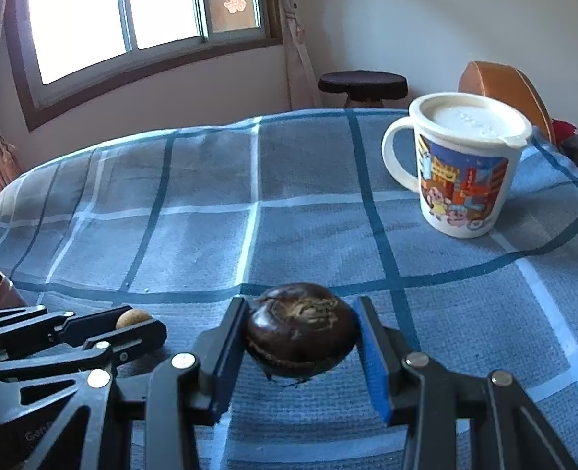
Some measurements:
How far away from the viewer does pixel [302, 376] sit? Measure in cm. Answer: 9.3
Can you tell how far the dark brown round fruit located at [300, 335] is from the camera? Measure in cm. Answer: 9.4
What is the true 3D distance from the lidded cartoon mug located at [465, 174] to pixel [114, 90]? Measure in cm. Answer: 142.0
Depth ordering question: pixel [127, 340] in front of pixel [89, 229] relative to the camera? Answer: yep
